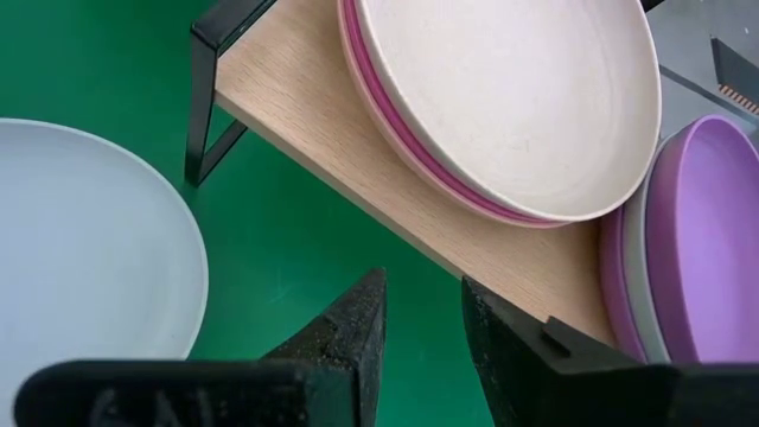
Q: Is the purple plate near <702, 212> to the gripper's left or to its right? Reply in plain English.
A: Hmm, right.
Q: Along the direction of approach, how far does the purple plate near <702, 212> lie ahead of the tips? Give it in centimetres. Reply in plain English.
A: Estimated 17.6cm.
